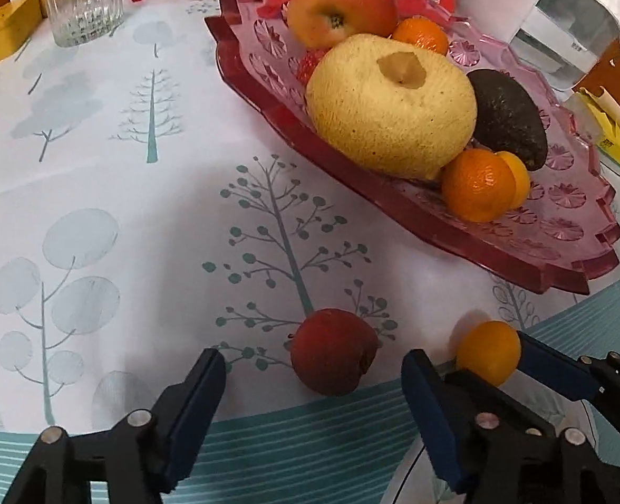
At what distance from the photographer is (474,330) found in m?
0.138

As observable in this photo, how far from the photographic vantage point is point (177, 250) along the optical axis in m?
0.139

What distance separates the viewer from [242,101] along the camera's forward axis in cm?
19.1

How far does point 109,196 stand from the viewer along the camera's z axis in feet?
0.470

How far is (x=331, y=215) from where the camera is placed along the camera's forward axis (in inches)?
6.53

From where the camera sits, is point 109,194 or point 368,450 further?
point 109,194

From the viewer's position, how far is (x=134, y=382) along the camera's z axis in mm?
111

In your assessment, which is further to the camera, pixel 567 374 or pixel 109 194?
pixel 109 194

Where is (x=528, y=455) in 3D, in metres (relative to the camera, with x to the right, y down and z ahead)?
(0.057, 0.051, 0.057)

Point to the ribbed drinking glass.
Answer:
(80, 0)

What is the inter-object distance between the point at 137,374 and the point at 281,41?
195 millimetres

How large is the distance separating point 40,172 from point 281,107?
0.155 meters

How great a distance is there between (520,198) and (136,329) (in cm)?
21.2

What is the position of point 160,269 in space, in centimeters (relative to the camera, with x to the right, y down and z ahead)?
(-6.7, 0.7, 13.4)

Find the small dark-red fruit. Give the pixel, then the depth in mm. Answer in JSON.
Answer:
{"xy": [333, 350], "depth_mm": 108}

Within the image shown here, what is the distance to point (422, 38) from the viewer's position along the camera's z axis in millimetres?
157

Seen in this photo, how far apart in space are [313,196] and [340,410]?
106mm

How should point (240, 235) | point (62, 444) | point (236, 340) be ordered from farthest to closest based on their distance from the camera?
point (240, 235)
point (236, 340)
point (62, 444)

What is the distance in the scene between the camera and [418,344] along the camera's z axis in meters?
0.146
